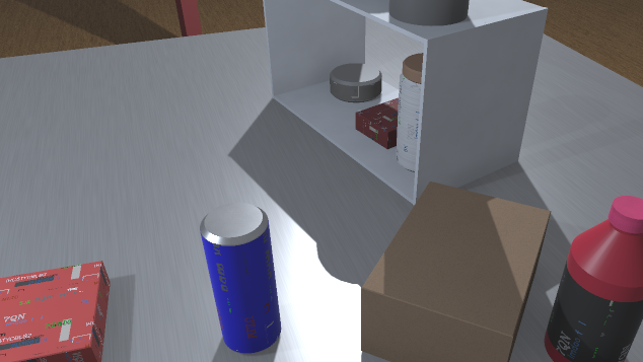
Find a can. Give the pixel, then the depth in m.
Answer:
(242,276), 0.446 m

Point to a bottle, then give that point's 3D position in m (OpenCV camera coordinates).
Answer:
[604, 292], at (0.215, 0.084, 0.406)

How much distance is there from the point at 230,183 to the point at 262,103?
0.227 metres

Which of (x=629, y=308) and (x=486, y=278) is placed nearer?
(x=629, y=308)

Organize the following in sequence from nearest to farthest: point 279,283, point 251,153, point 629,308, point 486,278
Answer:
point 629,308
point 486,278
point 279,283
point 251,153

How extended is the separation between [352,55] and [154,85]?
0.340m

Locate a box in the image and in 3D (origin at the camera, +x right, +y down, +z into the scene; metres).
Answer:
(454, 287), at (0.109, 0.087, 0.448)

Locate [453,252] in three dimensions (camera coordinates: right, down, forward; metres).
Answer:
(0.116, 0.063, 0.483)

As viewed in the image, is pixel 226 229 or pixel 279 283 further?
pixel 279 283

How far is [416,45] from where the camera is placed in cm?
112.0

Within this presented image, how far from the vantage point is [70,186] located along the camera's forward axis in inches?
29.12

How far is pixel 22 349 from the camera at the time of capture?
1.580 feet

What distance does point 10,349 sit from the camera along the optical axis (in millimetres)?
482

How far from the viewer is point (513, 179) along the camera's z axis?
0.714m

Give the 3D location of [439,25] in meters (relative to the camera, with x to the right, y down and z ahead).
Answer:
(0.126, -0.165, 0.595)

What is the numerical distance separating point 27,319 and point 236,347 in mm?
183

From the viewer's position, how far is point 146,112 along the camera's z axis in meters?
0.907

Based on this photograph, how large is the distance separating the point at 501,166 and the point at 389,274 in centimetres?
34.2

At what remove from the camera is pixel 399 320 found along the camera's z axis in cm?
45.3

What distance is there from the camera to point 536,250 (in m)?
0.480
